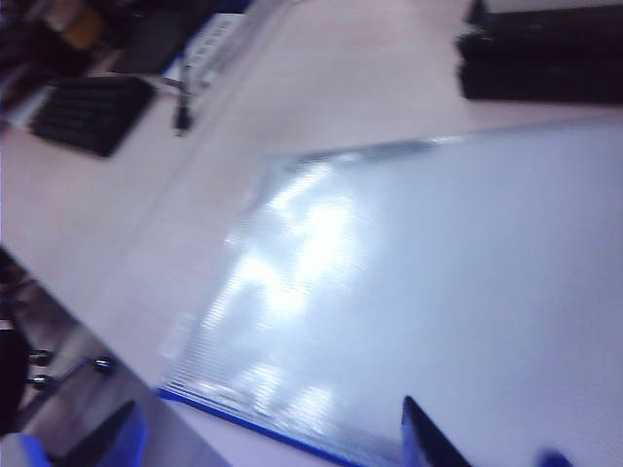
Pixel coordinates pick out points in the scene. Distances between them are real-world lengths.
* **the spot at 471,114 → the spot at 608,199 length:** 12.4 cm
* **the spot at 136,40 ↔ the spot at 65,360 distance:** 138.9 cm
* **d(the spot at 181,404, the spot at 419,31):** 39.7 cm
* **camera-to-spot at 471,114 distance:** 34.4 cm
